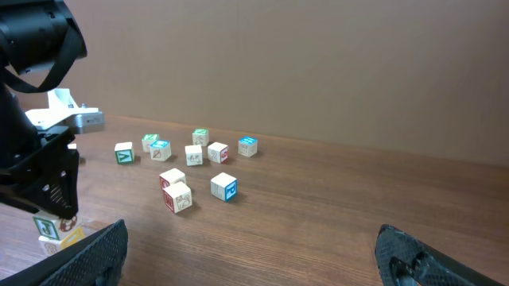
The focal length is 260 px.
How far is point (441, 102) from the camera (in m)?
0.52
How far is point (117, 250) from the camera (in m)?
0.09
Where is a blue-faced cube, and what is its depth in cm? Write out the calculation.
Position in the image: (223, 182)
Opposite edges: (210, 180), (236, 193)
Size in the image = √((236 − 210)² + (193 − 180)²) = 29 px
Physical size ≈ 4.5 cm
Distance from the camera = focal length × physical size / size in the image = 260 × 4.5 / 29 = 40.3 cm
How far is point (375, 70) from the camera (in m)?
0.53
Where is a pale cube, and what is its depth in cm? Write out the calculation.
Position in the image: (177, 191)
Opposite edges: (165, 203), (190, 190)
Size in the image = √((190 − 165)² + (203 − 190)²) = 28 px
Physical size ≈ 4.2 cm
Distance from the camera = focal length × physical size / size in the image = 260 × 4.2 / 28 = 39.0 cm
